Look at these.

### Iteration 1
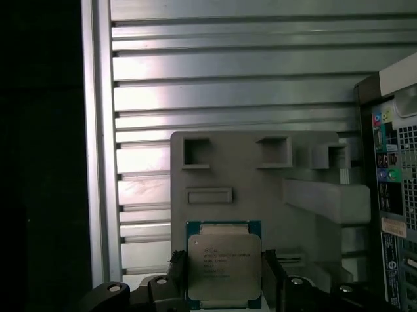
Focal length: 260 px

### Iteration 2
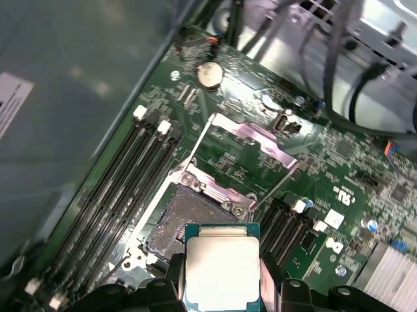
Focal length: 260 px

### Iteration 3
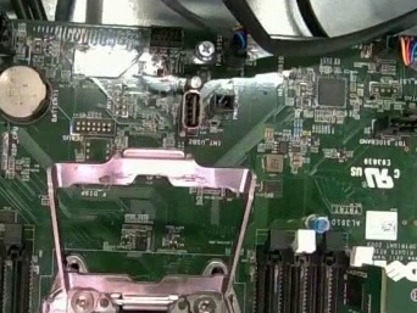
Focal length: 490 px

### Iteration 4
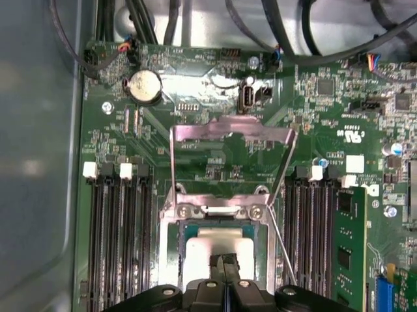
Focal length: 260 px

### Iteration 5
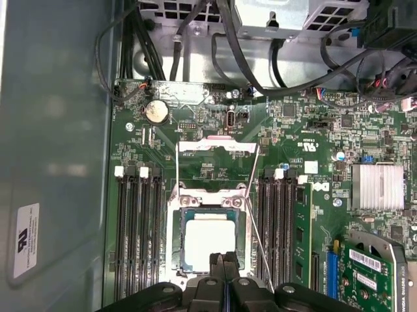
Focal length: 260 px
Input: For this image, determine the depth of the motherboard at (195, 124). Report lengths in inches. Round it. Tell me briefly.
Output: I'd say 9 inches.
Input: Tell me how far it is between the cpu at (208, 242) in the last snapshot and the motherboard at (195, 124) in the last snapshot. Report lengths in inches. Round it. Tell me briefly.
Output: approx 4 inches
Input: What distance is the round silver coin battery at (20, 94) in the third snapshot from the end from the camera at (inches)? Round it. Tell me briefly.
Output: Maybe 7 inches.
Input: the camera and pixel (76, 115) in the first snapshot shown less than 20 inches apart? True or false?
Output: False.
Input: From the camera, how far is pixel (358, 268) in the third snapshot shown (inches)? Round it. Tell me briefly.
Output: Close to 7 inches.
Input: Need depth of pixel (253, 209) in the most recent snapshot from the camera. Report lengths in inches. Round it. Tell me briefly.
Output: About 9 inches.
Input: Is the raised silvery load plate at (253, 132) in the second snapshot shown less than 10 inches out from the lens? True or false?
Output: True.
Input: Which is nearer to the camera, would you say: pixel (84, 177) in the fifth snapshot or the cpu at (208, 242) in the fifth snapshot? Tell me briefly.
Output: Pixel (84, 177) in the fifth snapshot.
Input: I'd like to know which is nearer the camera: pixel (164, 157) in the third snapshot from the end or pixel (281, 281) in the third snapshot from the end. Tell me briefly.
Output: Pixel (164, 157) in the third snapshot from the end is the nearer one.
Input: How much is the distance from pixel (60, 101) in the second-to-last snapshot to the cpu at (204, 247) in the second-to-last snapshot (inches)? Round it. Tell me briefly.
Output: 5 inches
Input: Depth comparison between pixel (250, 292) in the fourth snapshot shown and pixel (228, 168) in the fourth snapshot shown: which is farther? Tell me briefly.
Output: Pixel (228, 168) in the fourth snapshot shown is farther.
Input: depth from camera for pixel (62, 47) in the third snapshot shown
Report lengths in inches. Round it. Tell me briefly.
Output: It's roughly 7 inches from the lens.
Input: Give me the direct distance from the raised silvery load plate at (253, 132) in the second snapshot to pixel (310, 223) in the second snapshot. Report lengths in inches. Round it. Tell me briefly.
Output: The distance is about 3 inches.
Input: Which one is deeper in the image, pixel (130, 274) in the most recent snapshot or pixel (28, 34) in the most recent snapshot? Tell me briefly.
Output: Pixel (130, 274) in the most recent snapshot, it's more distant.
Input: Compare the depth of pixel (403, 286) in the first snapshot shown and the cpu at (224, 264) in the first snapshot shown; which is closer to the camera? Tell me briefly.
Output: The cpu at (224, 264) in the first snapshot shown, it seems.
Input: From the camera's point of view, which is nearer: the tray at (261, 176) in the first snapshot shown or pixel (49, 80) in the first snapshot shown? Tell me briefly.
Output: Looks like the tray at (261, 176) in the first snapshot shown.
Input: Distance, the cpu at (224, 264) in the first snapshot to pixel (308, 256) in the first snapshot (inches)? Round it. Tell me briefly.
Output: It comes to 9 inches.
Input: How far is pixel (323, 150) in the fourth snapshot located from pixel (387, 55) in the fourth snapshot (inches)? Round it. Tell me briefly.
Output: Roughly 4 inches in a straight line.
